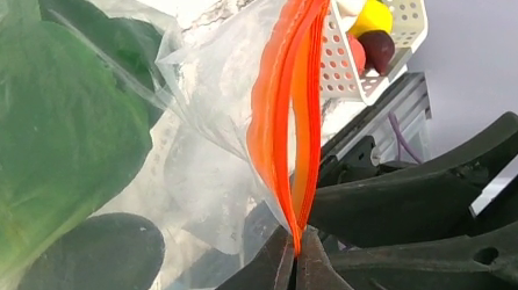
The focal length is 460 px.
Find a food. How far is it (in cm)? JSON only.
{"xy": [376, 42], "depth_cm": 54.6}
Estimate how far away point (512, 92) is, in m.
0.75
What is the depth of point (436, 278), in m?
0.18
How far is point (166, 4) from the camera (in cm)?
39.8
